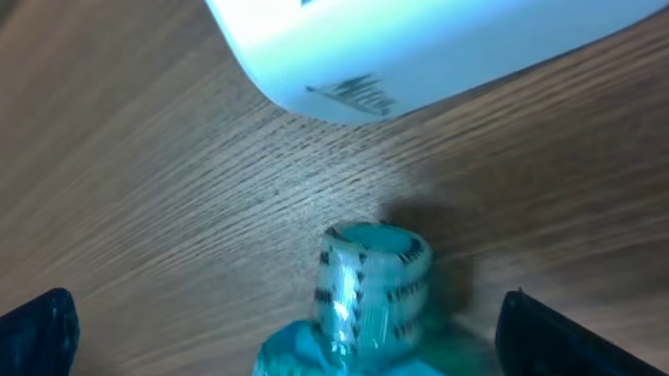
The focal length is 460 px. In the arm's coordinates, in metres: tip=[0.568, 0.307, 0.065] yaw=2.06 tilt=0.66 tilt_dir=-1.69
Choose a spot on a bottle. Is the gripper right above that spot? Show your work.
Bottle: pixel (343, 355)
Where the gripper would land: (357, 265)
Gap right in the picture ~ -0.004 m
Gap up in the picture ~ -0.026 m
Picture right, in the arm's axes = (cos(yaw), sin(yaw)) = (cos(2.06), sin(2.06)) = (-0.470, 0.883)
Picture up, in the arm's axes = (-sin(yaw), cos(yaw)) = (-0.883, -0.470)
Move = gap right * picture right + gap up * picture up = -0.004 * (-0.470, 0.883) + (-0.026) * (-0.883, -0.470) = (0.025, 0.009) m
Goal = tip + move = (0.568, 0.307) + (0.025, 0.009) = (0.593, 0.316) m
Distance to move = sqrt(0.025**2 + 0.009**2) = 0.027 m
Lined up (within 0.02 m)? 0.027 >= 0.02, so no
